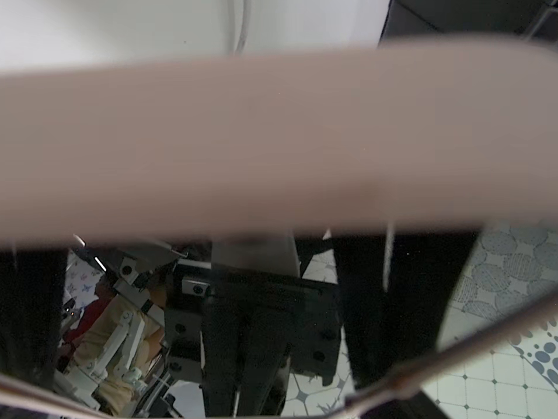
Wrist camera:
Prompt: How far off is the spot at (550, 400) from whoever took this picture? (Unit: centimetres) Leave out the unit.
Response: 72.9

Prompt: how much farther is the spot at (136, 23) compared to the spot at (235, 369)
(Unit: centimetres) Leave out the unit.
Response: 3.5

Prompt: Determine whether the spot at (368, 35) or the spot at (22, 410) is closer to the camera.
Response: spot at (22, 410)

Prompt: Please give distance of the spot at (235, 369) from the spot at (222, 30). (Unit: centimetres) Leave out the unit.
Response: 15.9

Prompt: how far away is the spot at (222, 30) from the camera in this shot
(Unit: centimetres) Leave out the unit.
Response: 20.5

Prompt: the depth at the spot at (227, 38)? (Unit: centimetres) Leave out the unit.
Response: 21.3

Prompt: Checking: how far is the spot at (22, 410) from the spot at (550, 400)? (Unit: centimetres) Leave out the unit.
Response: 82.3

